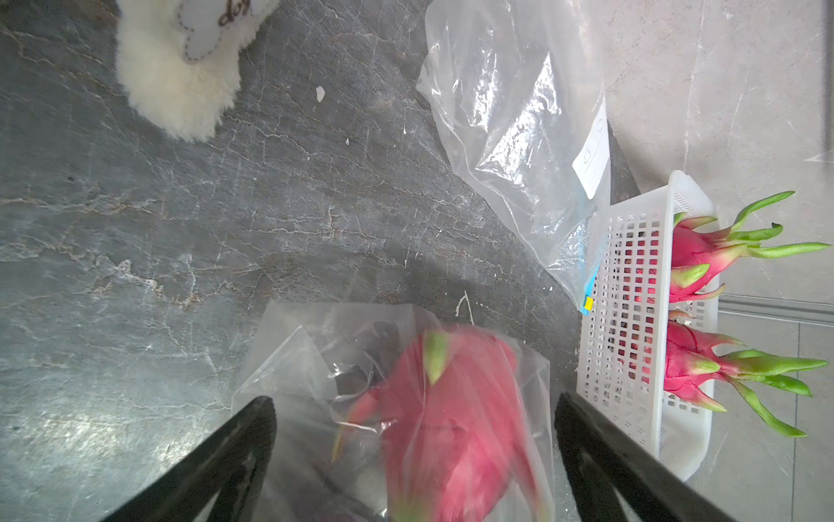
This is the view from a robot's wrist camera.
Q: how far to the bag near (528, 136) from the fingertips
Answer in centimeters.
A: The bag near (528, 136) is 21.1 centimetres away.
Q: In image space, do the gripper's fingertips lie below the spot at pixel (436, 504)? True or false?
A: False.
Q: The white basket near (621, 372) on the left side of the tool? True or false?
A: false
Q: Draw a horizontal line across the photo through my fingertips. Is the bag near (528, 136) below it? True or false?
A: False.
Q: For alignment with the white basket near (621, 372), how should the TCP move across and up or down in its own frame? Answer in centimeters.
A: Move 25.2 centimetres to the right and 19.9 centimetres down.
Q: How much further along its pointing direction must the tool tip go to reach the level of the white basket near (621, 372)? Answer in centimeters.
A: Looks like 19.2 centimetres.
